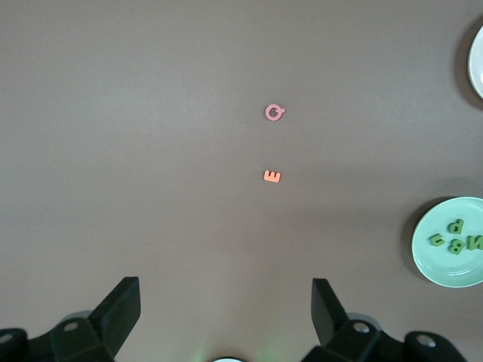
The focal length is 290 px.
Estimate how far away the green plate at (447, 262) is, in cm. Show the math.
Real span: about 18.4 cm
Edges: (447, 200), (447, 286)
Span in the image = 286 - 200 = 86 px
Depth = focal length * real span / span in the image = 290 * 18.4 / 86 = 62.0 cm
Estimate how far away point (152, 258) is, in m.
0.67
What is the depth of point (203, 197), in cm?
63.9
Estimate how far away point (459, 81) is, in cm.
57.2
